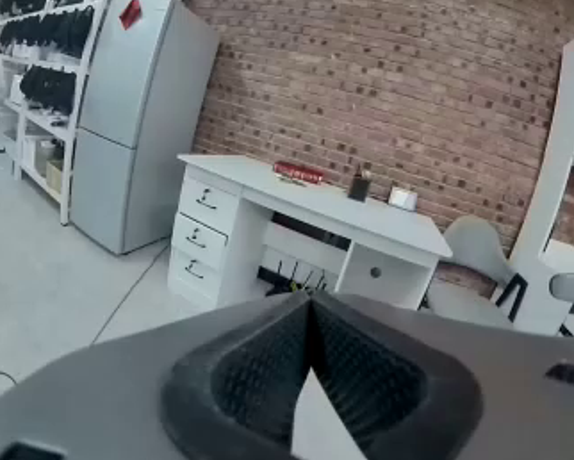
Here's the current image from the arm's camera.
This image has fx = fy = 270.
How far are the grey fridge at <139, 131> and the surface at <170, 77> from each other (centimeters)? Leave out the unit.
34.3

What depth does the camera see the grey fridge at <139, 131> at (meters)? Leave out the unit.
1.258

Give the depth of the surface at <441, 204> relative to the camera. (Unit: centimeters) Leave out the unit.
136.5

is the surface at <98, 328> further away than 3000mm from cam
nope

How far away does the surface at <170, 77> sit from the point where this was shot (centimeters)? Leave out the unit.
126.0

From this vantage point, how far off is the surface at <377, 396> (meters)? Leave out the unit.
0.077

